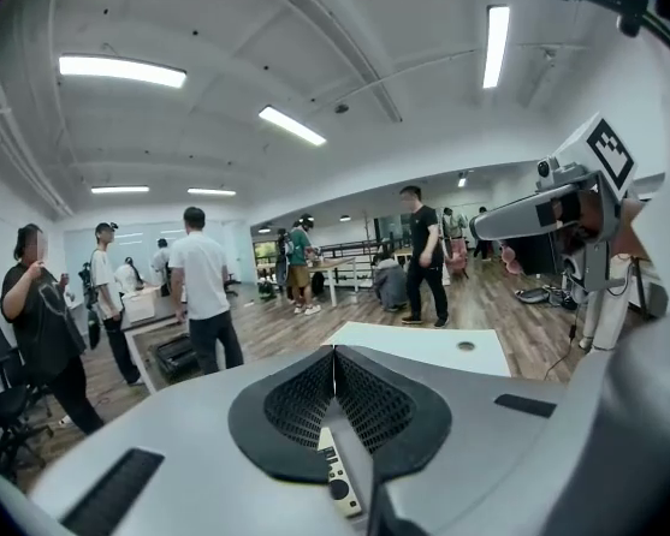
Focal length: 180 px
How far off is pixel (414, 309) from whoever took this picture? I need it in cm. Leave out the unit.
218.7
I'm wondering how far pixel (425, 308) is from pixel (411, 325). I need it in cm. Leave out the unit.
52.8
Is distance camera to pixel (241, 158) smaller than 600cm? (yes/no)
yes
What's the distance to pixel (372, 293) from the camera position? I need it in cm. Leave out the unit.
358.9
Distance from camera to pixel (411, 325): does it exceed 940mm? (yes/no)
yes
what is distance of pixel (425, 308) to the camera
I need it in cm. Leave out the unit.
252.8
